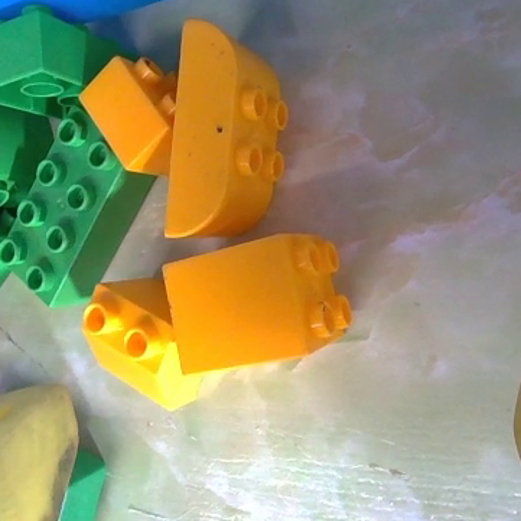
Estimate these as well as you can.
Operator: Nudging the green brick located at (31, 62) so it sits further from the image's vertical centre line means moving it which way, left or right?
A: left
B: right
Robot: A
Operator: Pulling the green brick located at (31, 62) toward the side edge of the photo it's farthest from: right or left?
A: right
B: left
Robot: A
